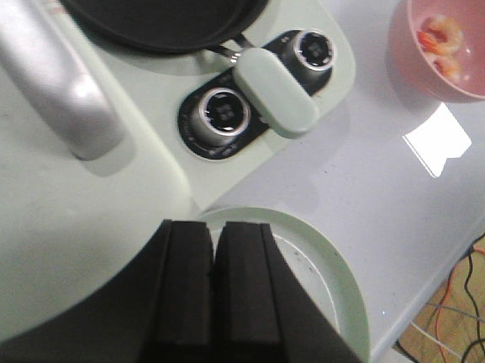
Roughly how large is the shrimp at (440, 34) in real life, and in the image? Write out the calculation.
Actual span ~ 4.1 cm
Opposite edges: (435, 53), (446, 16)
Span in the image = sqrt((446 - 435)**2 + (53 - 16)**2) = 39 px
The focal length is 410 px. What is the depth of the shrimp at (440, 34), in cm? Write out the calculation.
Distance = focal length * actual span / span in the image = 410 * 4.1 / 39 = 43.1 cm
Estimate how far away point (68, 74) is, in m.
0.146
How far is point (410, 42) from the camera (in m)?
0.346
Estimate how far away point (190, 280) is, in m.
0.089
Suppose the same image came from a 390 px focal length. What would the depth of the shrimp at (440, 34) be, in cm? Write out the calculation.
Distance = focal length * actual span / span in the image = 390 * 4.1 / 39 = 41.0 cm
